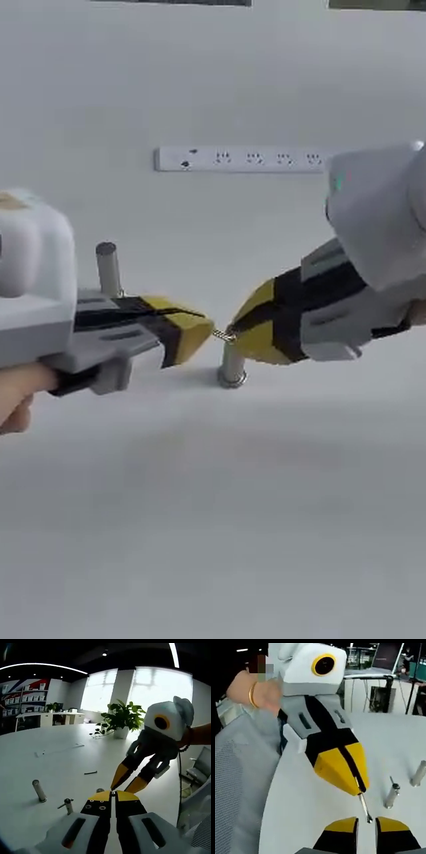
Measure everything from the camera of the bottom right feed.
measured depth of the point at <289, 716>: 129mm
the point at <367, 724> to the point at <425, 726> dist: 264mm
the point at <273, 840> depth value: 189mm
